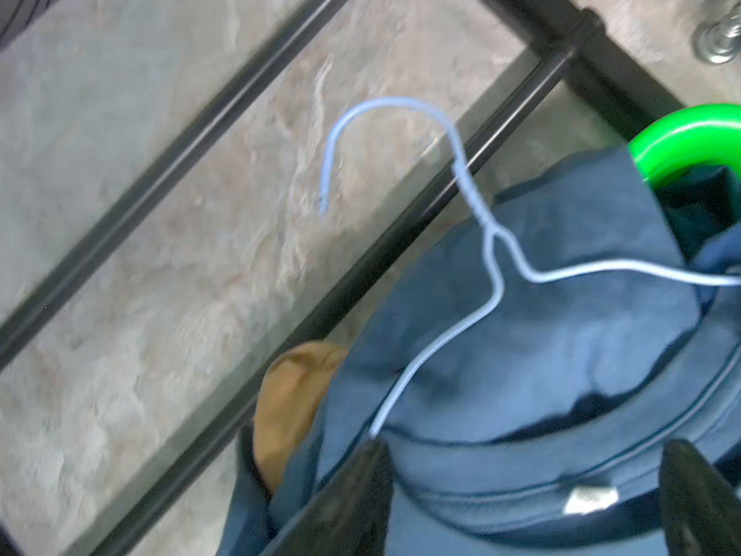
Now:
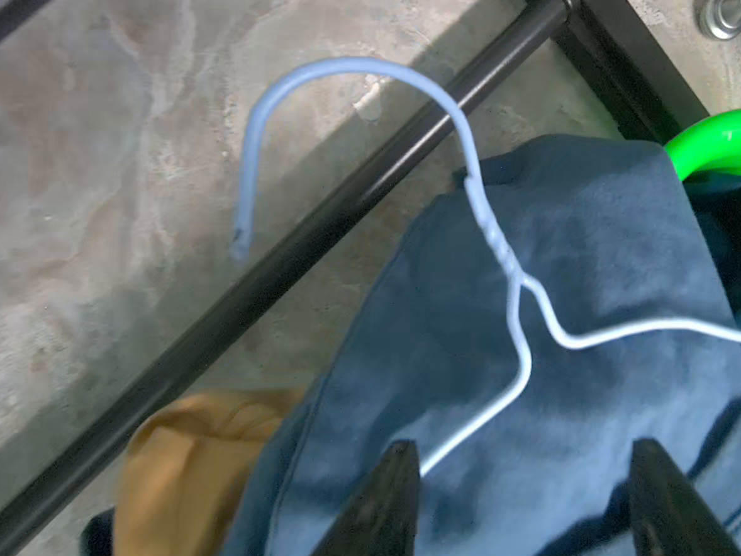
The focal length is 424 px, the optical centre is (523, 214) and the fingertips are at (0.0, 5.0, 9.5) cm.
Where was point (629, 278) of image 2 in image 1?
[590, 235]
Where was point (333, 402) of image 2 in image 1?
[379, 320]
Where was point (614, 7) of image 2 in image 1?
[606, 53]
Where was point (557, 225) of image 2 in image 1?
[542, 207]
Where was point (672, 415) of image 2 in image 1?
[617, 331]
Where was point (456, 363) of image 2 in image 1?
[458, 296]
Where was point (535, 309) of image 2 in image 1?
[507, 252]
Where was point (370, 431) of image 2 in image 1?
[402, 336]
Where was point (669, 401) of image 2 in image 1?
[613, 320]
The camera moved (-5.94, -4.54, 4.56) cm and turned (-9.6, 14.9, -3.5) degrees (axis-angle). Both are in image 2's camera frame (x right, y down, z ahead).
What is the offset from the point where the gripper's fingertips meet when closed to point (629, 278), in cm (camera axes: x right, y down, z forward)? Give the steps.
Match in image 1: (590, 235)
Lens distortion: small
Without the rotation = (590, 235) rotated by (9.6, -14.9, 3.5) degrees = (480, 164)
Parallax in x = 480 − 629 = -149 px
Pixels from centre = 480 − 523 = -43 px
Depth = (focal length × move right − pixels from centre × move ahead) ÷ parallax = (424 × (-5.94) − (-43) × 4.56) ÷ (-149) = (-2518.56 − (-196.08)) ÷ (-149) = -2322.48 ÷ (-149) = 15.6 cm
Right of the camera ≈ 3.9 cm
Down from the camera ≈ 2.2 cm
From the fingertips = (right, down, depth) − fingertips = (3.9, 2.2, 15.6) − (0.0, 5.0, 9.5) = (3.9, -2.8, 6.1) cm
Is that point where the fingertips would close? no
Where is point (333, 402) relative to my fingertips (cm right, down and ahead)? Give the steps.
Match in image 1: (379, 320)
Lens distortion: small
Without the rotation = (379, 320) rotated by (9.6, -14.9, 3.5) degrees = (242, 242)
Parallax in y = 242 − 402 = -160 px
Pixels from centre = 242 − 214 = 28 px
Depth = (focal length × move down − pixels from centre × move ahead) ÷ parallax = (424 × (-4.54) − 28 × 4.56) ÷ (-160) = (-1924.96 − 127.68) ÷ (-160) = -2052.64 ÷ (-160) = 12.8 cm
Right of the camera ≈ -5.7 cm
Down from the camera ≈ 5.3 cm
From the fingertips = (right, down, depth) − fingertips = (-5.7, 5.3, 12.8) − (0.0, 5.0, 9.5) = (-5.7, 0.3, 3.3) cm
Is that point where the fingertips would close? no
